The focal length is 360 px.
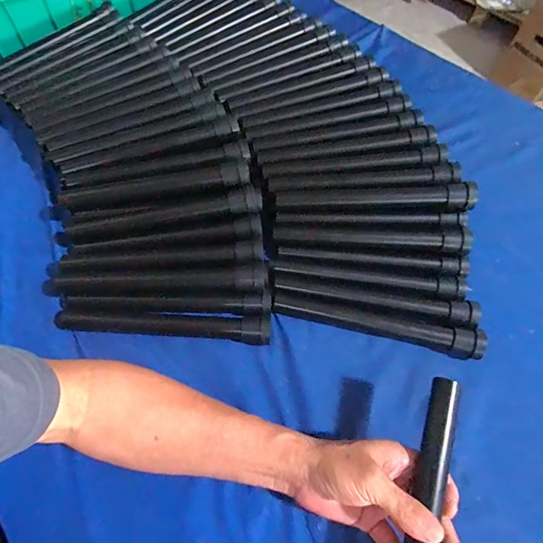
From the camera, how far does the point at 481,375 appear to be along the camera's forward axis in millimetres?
420

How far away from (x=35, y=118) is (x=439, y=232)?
0.613 meters

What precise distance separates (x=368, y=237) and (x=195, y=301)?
0.234m

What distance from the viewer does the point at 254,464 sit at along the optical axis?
13.20 inches

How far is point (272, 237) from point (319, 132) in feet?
0.585

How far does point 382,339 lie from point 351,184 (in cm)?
20.5

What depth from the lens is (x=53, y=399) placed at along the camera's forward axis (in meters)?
0.300

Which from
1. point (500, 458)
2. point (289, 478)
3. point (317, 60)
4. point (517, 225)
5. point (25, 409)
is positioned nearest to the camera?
point (25, 409)

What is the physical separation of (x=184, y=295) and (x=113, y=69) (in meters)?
0.413

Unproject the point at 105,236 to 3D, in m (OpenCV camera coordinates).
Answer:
(-0.216, -0.045, 0.469)

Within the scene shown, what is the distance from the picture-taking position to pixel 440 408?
0.326m

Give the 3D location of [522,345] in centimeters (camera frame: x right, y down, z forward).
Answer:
(30.3, 8.9, 43.6)

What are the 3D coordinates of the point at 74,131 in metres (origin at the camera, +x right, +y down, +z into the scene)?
(-0.291, -0.206, 0.534)

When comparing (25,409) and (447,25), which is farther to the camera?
(447,25)

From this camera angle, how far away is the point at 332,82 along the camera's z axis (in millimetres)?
573

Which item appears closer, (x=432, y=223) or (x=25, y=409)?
(x=25, y=409)

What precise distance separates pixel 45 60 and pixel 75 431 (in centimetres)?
60.5

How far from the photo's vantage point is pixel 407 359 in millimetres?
425

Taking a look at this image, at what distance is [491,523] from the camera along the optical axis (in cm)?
34.8

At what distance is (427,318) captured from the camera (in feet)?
1.415

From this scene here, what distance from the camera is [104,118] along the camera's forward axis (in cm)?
53.8

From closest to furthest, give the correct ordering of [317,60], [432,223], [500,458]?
[500,458], [432,223], [317,60]
